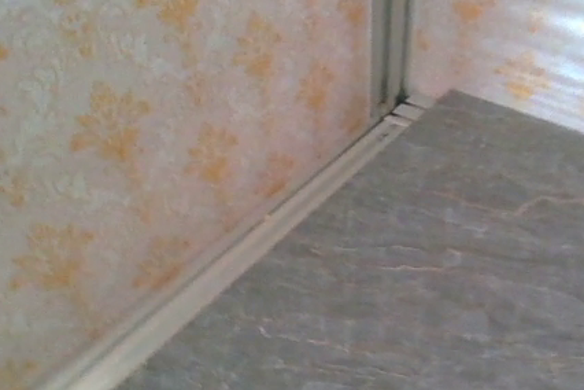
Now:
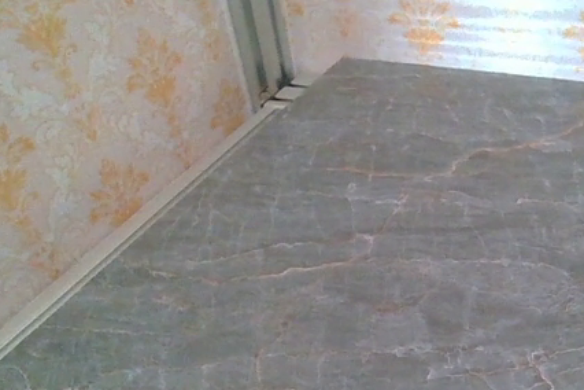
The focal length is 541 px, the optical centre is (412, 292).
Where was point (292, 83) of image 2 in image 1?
[407, 101]
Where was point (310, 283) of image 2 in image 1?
[415, 279]
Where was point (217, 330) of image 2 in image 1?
[355, 299]
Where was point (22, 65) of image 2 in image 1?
[244, 87]
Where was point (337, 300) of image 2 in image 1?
[432, 294]
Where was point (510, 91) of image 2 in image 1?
[577, 148]
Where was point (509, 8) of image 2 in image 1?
out of view
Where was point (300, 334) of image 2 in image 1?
[408, 312]
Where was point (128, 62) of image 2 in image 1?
[301, 82]
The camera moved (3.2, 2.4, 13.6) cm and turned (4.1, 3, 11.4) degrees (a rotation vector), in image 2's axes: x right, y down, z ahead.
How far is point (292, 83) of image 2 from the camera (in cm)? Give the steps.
Same point in image 1: (407, 101)
Lens distortion: small
Corrected for the turn = (407, 101) rotated by (-4.1, -3, -11.4) degrees = (346, 150)
Parallax in y = 150 - 83 = 67 px
Pixels from centre = 150 - 292 = -142 px
Depth = (focal length * move down - pixels from centre * move ahead) / parallax = (541 * 2.4 - (-142) * 13.6) / 67 = (1298.4 - (-1931.2)) / 67 = 3229.6 / 67 = 48.2 cm
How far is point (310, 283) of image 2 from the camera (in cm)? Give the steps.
Same point in image 1: (415, 279)
Lens distortion: small
Corrected for the turn = (415, 279) rotated by (-4.1, -3, -11.4) degrees = (388, 320)
Parallax in x = 388 - 310 = 78 px
Pixels from centre = 388 - 412 = -24 px
Depth = (focal length * move right - pixels from centre * move ahead) / parallax = (541 * 3.2 - (-24) * 13.6) / 78 = (1731.2 - (-326.4)) / 78 = 2057.6 / 78 = 26.4 cm
